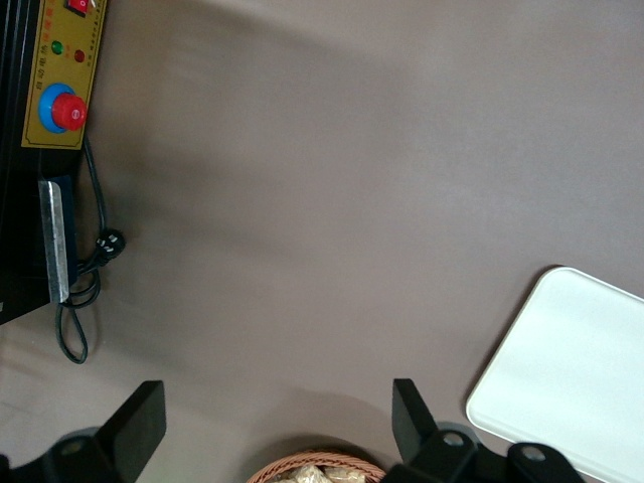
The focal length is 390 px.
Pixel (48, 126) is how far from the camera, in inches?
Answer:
About 17.0 inches from the camera.
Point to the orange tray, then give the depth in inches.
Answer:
I can't find the orange tray in this picture.
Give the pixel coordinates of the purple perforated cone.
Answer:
I can't find the purple perforated cone in this picture.
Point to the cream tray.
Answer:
(574, 373)
